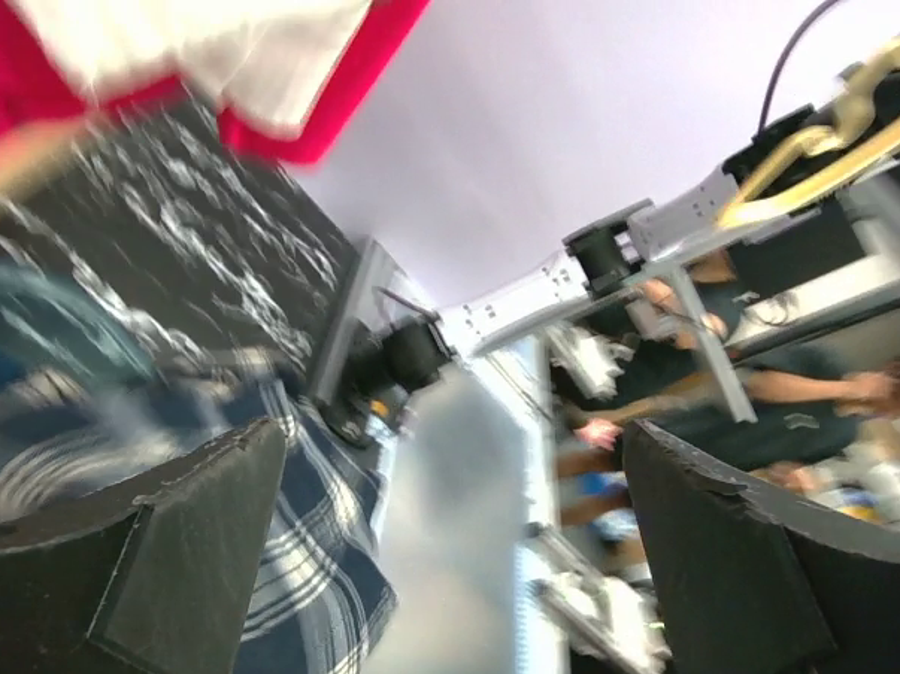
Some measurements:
State the lateral offset of the plaid cloth seen at (58, 454) with respect to the gripper tips. Give it in centimetres. Answer in JSON. Count right as positive.
Answer:
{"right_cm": -22.2}
you're the gripper. is the white cloth seen at (263, 55) less than 30 cm from your fingertips? Answer in JSON.
Answer:
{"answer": false}
Teleop check — nudging the hand 4 cm forward, would it still be short of the plaid cloth seen at (58, 454)? Answer in JSON.
Answer:
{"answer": true}
